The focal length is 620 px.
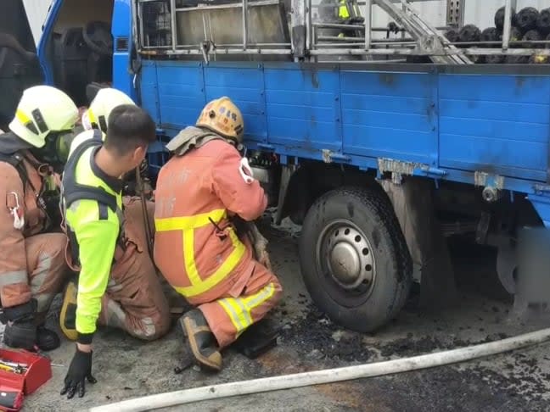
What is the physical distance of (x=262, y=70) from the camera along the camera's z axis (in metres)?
3.68

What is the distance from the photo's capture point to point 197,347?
326cm

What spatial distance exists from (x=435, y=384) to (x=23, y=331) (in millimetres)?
2226

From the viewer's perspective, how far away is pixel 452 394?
3.00 metres

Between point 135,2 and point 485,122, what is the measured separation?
3009mm

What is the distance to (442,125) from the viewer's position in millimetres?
2860

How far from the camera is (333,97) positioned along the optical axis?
3307mm

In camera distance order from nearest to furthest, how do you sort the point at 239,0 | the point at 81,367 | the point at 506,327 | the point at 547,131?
the point at 547,131 → the point at 81,367 → the point at 506,327 → the point at 239,0

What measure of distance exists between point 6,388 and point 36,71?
13.4 ft

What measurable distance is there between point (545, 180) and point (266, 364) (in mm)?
1742

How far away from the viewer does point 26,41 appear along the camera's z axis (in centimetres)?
644

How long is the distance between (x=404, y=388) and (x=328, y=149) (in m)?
1.31

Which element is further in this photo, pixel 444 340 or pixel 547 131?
pixel 444 340

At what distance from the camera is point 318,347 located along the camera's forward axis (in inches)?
139

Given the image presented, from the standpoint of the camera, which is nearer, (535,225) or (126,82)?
(535,225)

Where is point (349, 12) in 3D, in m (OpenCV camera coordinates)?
(0.53, -1.40, 4.48)

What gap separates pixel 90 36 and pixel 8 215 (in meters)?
3.18

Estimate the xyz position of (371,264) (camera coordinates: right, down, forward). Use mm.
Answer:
(534, 327, 3447)

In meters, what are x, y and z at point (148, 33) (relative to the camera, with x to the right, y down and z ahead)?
(-0.96, -1.31, 4.73)

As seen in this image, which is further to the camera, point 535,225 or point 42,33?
point 42,33

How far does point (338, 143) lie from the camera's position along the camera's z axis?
11.1ft

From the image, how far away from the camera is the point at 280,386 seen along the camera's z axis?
9.89ft

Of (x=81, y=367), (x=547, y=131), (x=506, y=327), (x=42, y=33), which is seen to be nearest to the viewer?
(x=547, y=131)
